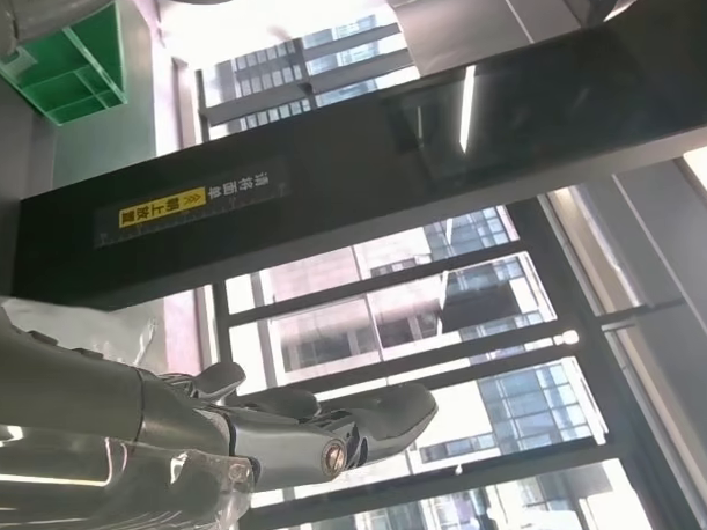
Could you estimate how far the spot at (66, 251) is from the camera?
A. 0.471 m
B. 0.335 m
A
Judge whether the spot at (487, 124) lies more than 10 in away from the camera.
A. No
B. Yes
B
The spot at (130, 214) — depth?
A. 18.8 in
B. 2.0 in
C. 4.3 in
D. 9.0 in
A
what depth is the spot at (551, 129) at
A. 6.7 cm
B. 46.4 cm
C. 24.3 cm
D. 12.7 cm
B
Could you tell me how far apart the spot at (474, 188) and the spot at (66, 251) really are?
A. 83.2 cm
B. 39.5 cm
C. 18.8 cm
B
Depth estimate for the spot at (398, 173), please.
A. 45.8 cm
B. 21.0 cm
A
